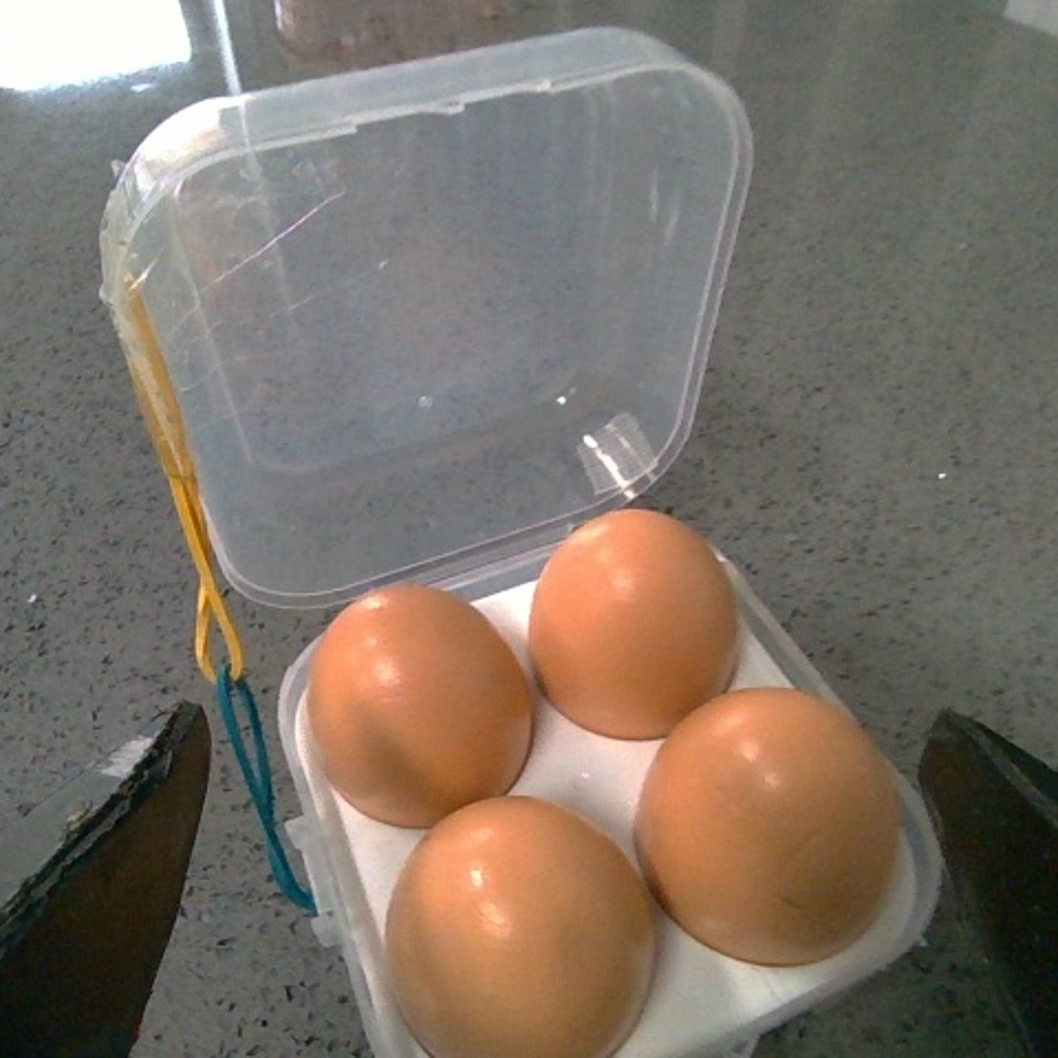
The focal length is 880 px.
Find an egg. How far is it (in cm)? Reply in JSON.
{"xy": [521, 915], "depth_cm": 12.2}
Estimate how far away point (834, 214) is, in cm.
39.4
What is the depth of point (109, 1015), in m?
0.080
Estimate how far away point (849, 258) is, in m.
0.366
